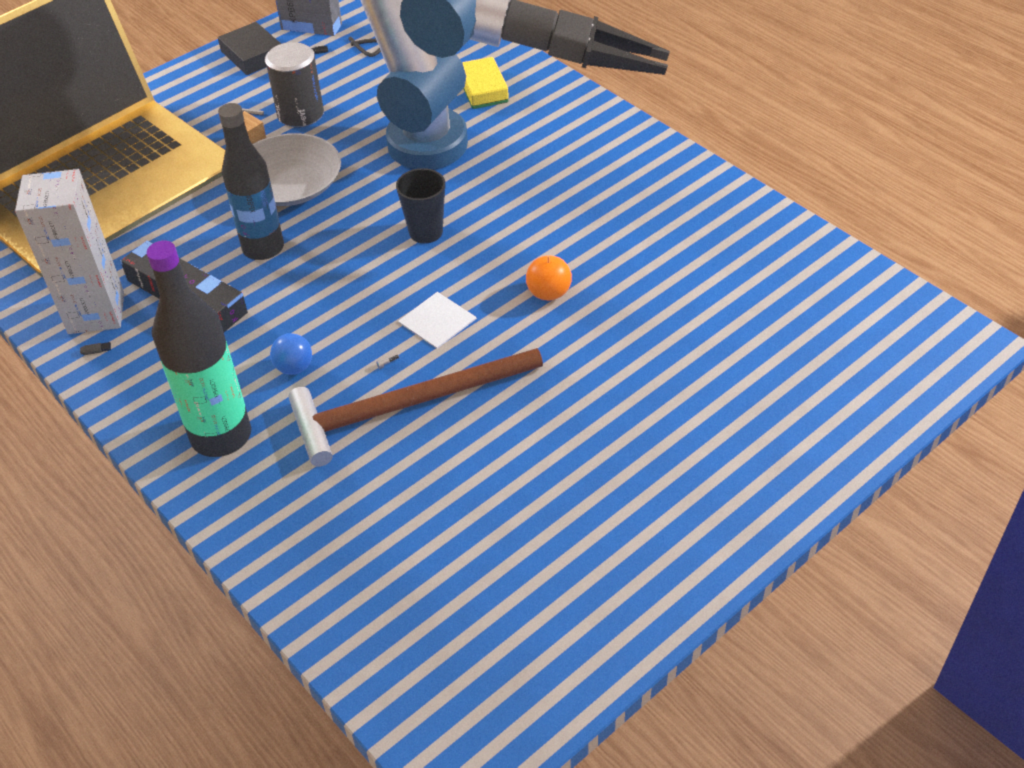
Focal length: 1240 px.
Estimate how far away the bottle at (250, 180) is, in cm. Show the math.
True span ≈ 5.8 cm
Edge pixels: (225, 186), (268, 176)
Span in pixels = sqrt((268 - 225)^2 + (186 - 176)^2) = 44 px
Distance from the camera = focal length * true span / span in pixels = 1240 * 5.8 / 44 = 163.5 cm
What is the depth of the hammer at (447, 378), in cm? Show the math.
True span ≈ 31.2 cm
Edge pixels: (300, 429), (537, 348)
Span in pixels = sqrt((537 - 300)^2 + (429 - 348)^2) = 250 px
Distance from the camera = focal length * true span / span in pixels = 1240 * 31.2 / 250 = 154.8 cm
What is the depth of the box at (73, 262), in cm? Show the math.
True span ≈ 22.3 cm
Edge pixels: (40, 173), (98, 330)
Span in pixels = sqrt((98 - 40)^2 + (330 - 173)^2) = 167 px
Distance from the camera = focal length * true span / span in pixels = 1240 * 22.3 / 167 = 165.6 cm
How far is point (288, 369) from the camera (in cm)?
155.7
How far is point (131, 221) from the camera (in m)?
1.780
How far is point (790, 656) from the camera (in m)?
2.072
